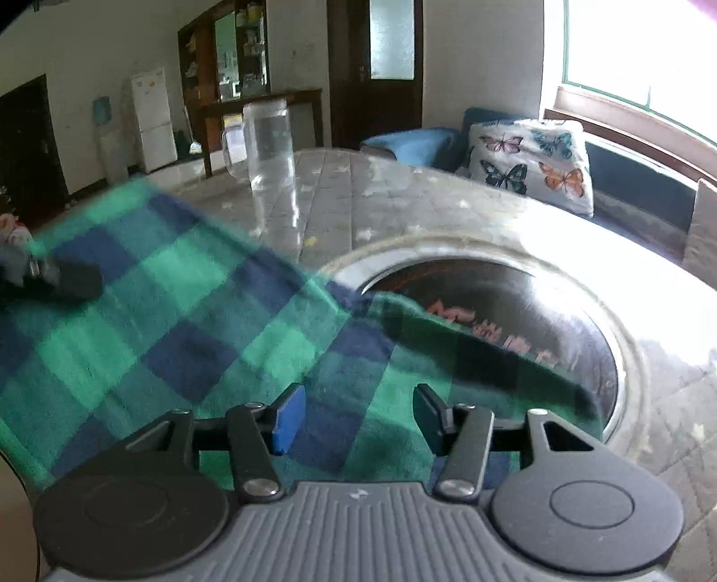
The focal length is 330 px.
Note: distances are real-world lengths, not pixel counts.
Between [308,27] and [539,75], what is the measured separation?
1.939 metres

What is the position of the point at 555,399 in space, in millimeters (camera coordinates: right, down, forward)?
(114, 51, 164)

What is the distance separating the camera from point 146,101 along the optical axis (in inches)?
120.18

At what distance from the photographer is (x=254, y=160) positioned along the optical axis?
45.4cm

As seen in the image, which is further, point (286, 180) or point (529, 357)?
point (286, 180)

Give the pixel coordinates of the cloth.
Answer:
[179,323]

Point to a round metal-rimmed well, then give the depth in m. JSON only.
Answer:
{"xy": [516, 314], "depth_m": 0.245}

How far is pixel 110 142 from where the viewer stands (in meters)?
3.171

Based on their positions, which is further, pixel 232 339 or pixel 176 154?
pixel 176 154

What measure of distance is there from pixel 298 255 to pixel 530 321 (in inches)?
8.54

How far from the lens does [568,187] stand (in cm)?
115.0

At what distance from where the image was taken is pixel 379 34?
2.000 meters

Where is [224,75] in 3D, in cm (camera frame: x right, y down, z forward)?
(-197.0, -348.9, 371.2)

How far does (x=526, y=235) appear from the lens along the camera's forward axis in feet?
1.152

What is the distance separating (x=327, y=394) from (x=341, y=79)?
2.861 m

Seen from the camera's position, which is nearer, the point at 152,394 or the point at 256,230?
the point at 152,394

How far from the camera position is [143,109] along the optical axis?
10.055 feet

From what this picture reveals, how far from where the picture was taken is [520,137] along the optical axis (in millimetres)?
1263

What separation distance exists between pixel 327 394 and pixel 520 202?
0.424 meters
